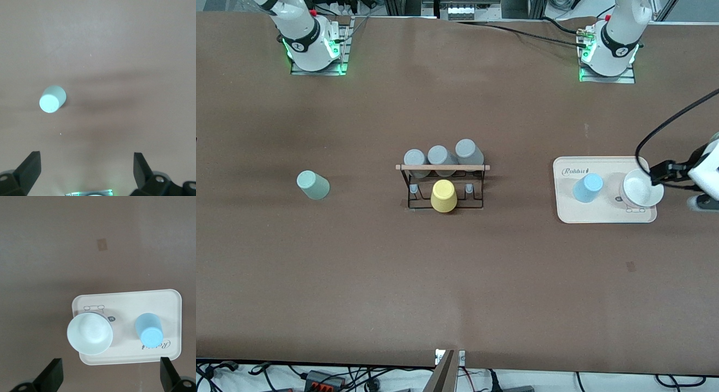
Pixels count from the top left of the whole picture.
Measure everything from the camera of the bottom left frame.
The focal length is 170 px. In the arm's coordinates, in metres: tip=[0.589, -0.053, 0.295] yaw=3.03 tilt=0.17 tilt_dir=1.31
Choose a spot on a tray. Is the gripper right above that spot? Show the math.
Tray: pixel (125, 301)
Where the gripper would land: (121, 293)
Error right in the image ~ 0.011 m
Error up in the image ~ -0.022 m
Image right, in the arm's axes = (cos(yaw), sin(yaw)) = (cos(3.03), sin(3.03)) = (-0.994, 0.111)
Image up, in the arm's axes = (-sin(yaw), cos(yaw)) = (-0.111, -0.994)
Move = error right * image right + error up * image up = 0.011 * (-0.994, 0.111) + (-0.022) * (-0.111, -0.994) = (-0.008, 0.023) m
Goal = tip + move = (0.589, -0.053) + (-0.008, 0.023) = (0.581, -0.030) m
Length of the move = sqrt((-0.008)**2 + 0.023**2) = 0.024 m
Lined up (within 0.02 m)? 0.024 >= 0.02, so no
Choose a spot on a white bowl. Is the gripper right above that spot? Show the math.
White bowl: pixel (90, 333)
Where the gripper would land: (121, 293)
Error right in the image ~ -0.090 m
Error up in the image ~ -0.112 m
Image right, in the arm's axes = (cos(yaw), sin(yaw)) = (cos(3.03), sin(3.03)) = (-0.994, 0.111)
Image up, in the arm's axes = (-sin(yaw), cos(yaw)) = (-0.111, -0.994)
Move = error right * image right + error up * image up = -0.090 * (-0.994, 0.111) + (-0.112) * (-0.111, -0.994) = (0.102, 0.101) m
Goal = tip + move = (0.589, -0.053) + (0.102, 0.101) = (0.691, 0.048) m
Length of the move = sqrt(0.102**2 + 0.101**2) = 0.144 m
Lined up (within 0.02 m)? 0.144 >= 0.02, so no
